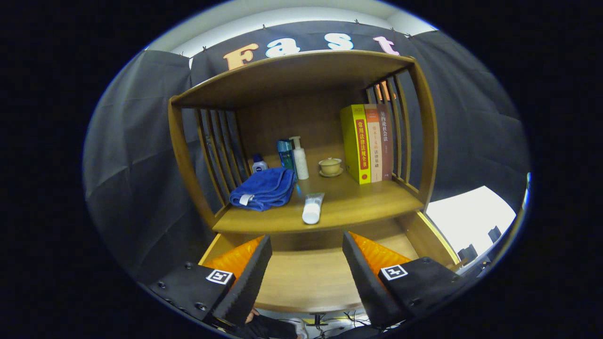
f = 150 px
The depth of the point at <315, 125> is 58.3 centimetres.
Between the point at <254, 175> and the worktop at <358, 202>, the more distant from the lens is the point at <254, 175>.
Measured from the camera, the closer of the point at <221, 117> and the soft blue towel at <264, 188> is the soft blue towel at <264, 188>.
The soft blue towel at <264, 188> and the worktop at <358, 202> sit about 26.4 centimetres from each other.
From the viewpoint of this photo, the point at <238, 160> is 61.6 centimetres away.
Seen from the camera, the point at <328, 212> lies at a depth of 37.2 centimetres.
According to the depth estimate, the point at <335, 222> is 32.3 centimetres from the camera.
